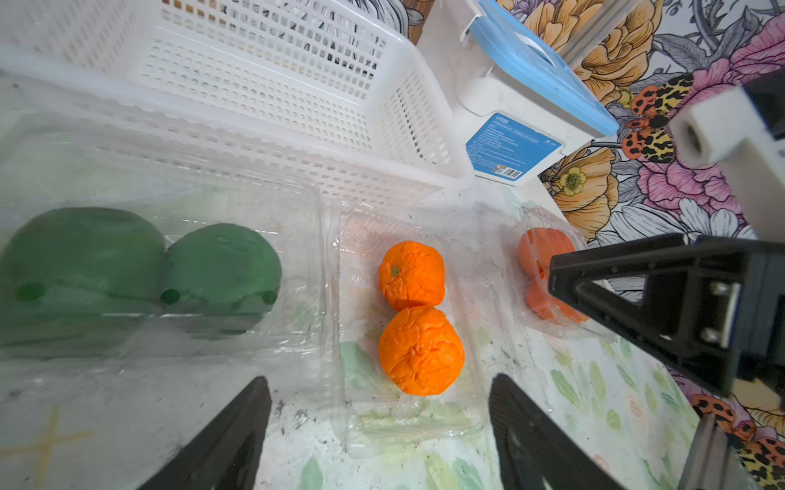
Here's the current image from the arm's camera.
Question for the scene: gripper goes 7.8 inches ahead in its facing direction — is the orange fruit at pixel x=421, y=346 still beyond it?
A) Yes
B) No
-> B
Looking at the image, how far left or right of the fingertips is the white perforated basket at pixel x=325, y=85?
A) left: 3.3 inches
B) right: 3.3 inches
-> A
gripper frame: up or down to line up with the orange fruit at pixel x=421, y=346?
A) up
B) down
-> B
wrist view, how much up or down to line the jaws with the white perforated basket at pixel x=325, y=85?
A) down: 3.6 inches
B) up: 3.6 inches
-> B
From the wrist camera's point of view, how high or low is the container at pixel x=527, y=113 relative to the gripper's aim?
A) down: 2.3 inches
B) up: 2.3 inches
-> B
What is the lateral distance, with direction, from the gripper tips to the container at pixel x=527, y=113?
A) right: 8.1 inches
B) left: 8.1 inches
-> A
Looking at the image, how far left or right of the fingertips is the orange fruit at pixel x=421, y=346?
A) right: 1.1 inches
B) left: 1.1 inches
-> A
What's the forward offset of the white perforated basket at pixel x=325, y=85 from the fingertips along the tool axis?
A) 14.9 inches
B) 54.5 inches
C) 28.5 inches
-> A
